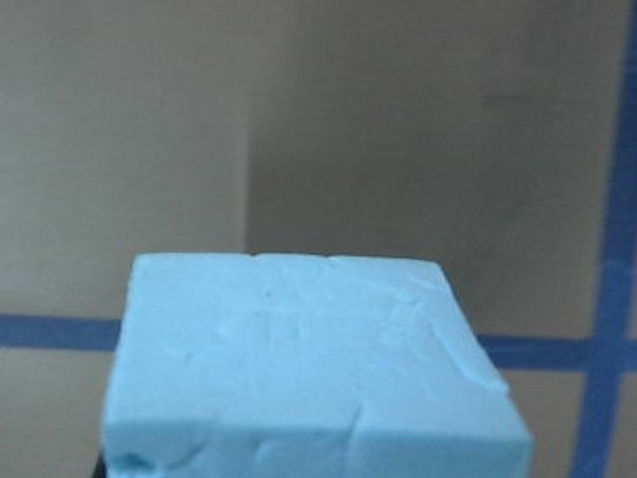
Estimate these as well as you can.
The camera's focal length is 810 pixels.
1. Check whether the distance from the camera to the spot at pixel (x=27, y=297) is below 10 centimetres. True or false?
False.
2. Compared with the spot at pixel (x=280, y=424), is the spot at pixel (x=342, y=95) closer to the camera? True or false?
False.
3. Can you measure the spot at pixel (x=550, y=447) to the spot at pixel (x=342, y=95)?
11.6 centimetres.
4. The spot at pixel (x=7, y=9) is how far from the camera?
18.5 centimetres.
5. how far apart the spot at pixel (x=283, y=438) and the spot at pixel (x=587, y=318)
13.5 centimetres.
